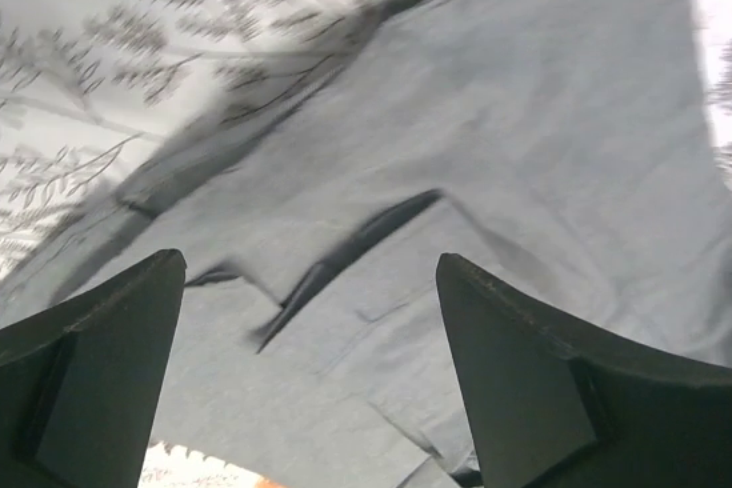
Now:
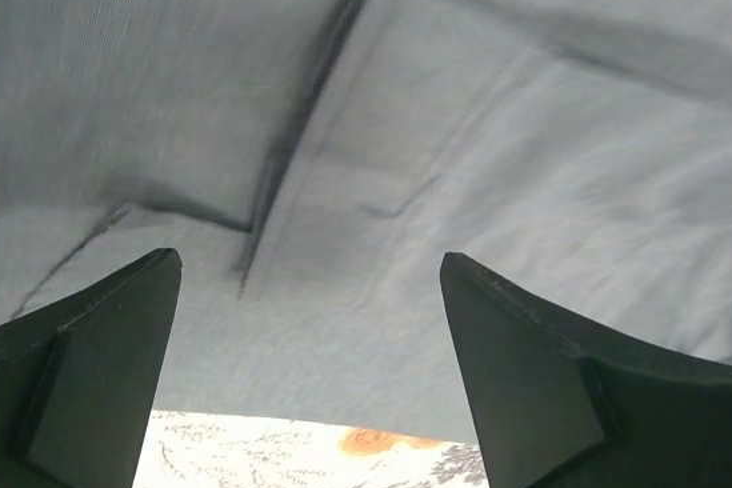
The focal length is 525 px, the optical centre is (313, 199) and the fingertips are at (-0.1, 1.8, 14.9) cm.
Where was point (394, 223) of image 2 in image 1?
[368, 325]
